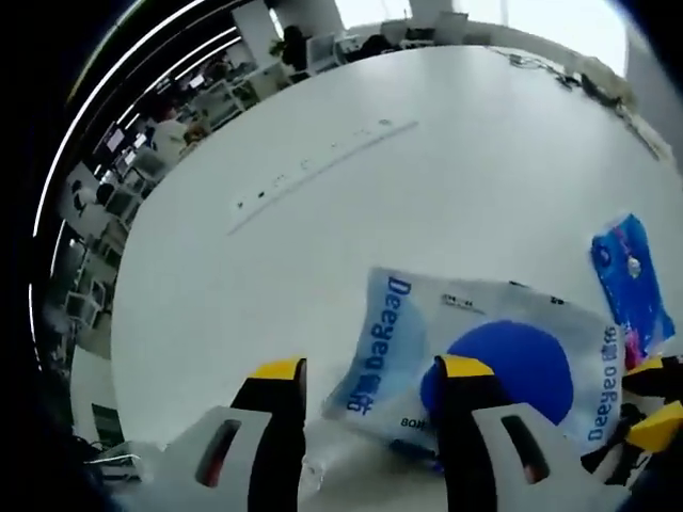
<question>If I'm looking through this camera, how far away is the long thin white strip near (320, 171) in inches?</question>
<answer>10.1</answer>
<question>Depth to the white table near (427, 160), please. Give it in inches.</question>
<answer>8.9</answer>
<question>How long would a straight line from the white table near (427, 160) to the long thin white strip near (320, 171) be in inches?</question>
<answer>5.0</answer>
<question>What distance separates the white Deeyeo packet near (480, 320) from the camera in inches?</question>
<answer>5.0</answer>
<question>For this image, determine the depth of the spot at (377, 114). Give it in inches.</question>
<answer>12.0</answer>
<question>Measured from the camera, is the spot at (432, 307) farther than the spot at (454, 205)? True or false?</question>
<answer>false</answer>
